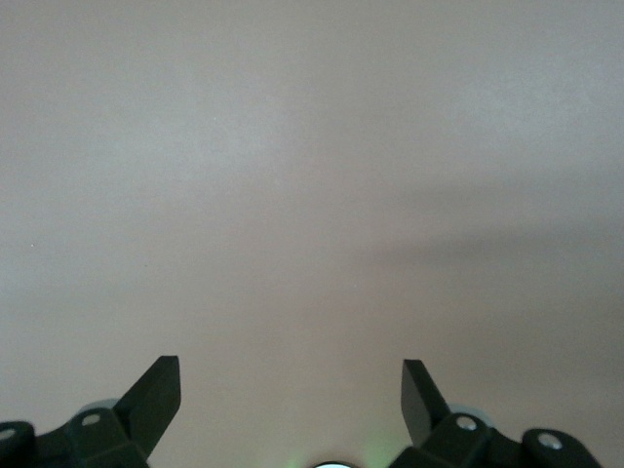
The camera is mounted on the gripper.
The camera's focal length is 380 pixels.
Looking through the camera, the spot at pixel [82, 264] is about 63.5 cm away.
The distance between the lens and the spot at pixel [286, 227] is 61.0 cm.
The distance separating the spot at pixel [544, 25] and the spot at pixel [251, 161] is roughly 47.2 cm.
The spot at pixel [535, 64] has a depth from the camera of 55.0 cm.
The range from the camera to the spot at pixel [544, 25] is 53.9 cm.
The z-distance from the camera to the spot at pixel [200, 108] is 58.1 cm.
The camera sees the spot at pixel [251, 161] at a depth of 59.3 cm.
